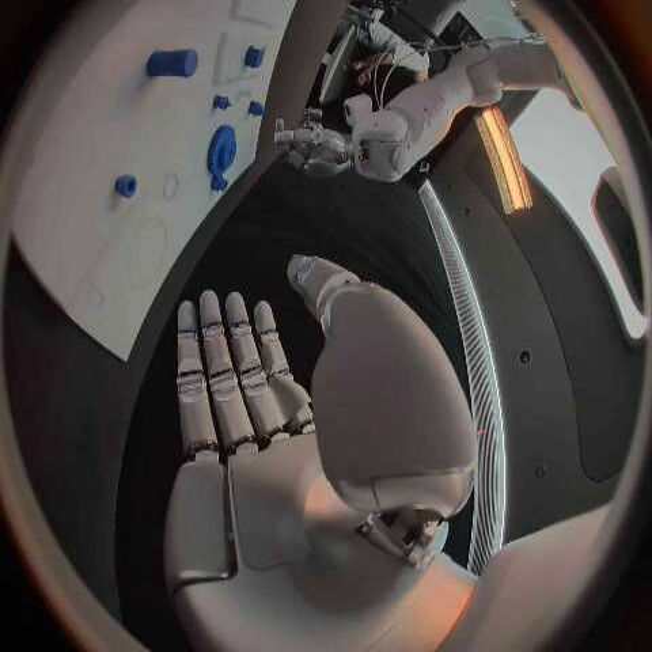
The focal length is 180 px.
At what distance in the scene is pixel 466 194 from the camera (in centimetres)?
164.3

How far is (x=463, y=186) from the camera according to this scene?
1696 mm

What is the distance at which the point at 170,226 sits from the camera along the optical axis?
16.2cm

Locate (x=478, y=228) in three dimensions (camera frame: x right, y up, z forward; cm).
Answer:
(167.3, 82.1, 141.3)

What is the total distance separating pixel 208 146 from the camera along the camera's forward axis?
163 millimetres

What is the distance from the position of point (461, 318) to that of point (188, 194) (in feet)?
6.075

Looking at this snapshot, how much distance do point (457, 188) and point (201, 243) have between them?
114.46 inches

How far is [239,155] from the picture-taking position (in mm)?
257

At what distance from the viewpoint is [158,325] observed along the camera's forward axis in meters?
0.206

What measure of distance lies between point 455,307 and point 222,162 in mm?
1871

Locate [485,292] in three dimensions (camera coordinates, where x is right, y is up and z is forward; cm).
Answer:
(145.6, 23.3, 122.6)

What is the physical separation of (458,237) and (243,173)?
7.406 ft

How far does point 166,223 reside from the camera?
0.153 metres

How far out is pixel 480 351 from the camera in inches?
44.30

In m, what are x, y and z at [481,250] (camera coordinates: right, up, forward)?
(1.591, 0.595, 1.347)

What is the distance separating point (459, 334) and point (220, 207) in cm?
177.3

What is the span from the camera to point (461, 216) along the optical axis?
1672 mm

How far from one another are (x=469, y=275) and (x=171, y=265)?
6.819 ft
